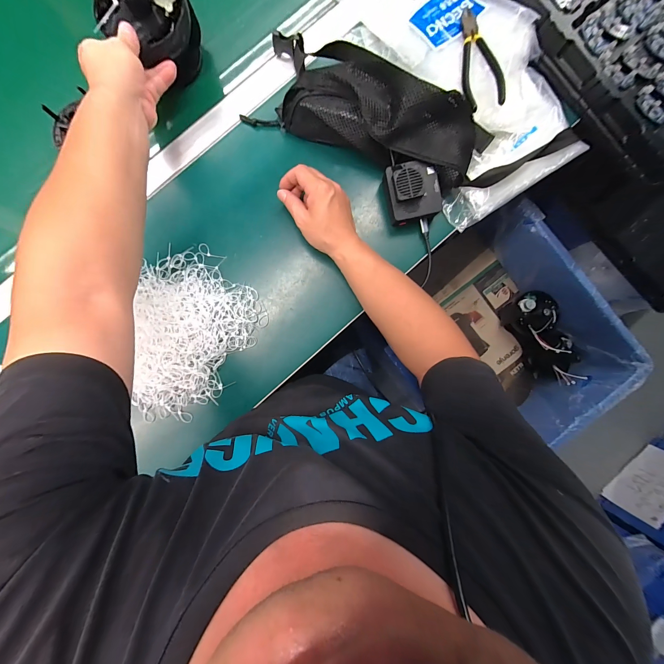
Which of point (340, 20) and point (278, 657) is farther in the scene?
point (340, 20)

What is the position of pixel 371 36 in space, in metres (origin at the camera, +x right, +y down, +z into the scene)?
(0.062, -0.464, 0.446)

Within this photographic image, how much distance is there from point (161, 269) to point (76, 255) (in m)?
0.17

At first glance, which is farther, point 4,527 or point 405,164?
point 405,164

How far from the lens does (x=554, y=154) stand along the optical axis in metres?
0.42

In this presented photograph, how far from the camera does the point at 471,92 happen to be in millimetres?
389

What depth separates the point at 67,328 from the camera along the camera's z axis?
23.9 centimetres

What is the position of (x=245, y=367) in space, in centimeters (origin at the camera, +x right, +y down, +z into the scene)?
(-13.2, 5.5, 43.6)

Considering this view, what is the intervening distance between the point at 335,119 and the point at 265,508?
0.47 metres

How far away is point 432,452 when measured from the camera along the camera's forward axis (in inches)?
9.14

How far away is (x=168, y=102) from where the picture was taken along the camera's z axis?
0.45m

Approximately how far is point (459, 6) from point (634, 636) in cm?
68.0

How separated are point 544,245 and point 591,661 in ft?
2.29

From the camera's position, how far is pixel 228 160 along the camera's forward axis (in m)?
0.45

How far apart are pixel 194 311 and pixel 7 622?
12.82 inches

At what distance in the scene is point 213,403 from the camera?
429 mm

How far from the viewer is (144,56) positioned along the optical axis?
1.247 feet

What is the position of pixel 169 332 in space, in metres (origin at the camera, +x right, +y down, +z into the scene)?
(-0.226, 0.001, 0.395)

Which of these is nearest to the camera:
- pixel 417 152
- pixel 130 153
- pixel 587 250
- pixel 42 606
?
pixel 42 606

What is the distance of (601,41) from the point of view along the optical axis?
1.426 feet

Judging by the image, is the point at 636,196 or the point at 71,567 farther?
the point at 636,196

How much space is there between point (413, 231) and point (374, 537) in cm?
40.4

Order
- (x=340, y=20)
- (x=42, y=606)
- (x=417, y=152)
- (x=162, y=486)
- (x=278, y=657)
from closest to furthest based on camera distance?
(x=278, y=657)
(x=42, y=606)
(x=162, y=486)
(x=417, y=152)
(x=340, y=20)
